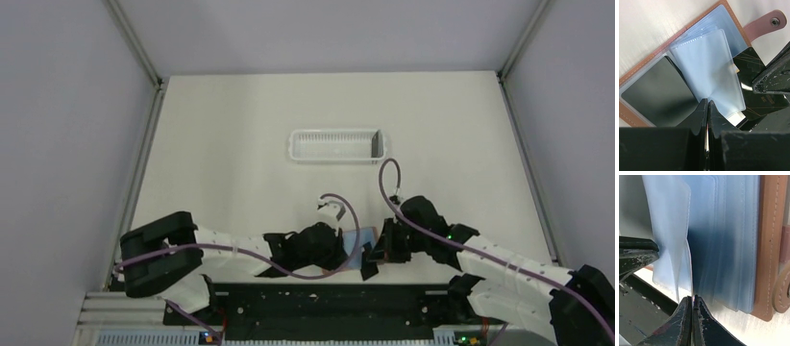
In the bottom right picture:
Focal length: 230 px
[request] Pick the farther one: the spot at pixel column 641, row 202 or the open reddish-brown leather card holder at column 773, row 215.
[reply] The spot at pixel column 641, row 202
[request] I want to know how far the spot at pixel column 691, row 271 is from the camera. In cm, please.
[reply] 16.0 cm
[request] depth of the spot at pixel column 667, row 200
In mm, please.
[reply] 140 mm
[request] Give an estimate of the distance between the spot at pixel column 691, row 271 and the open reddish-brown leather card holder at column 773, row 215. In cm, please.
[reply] 7.0 cm
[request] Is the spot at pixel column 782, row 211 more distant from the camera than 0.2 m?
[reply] No
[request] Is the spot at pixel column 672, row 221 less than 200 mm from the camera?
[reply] Yes
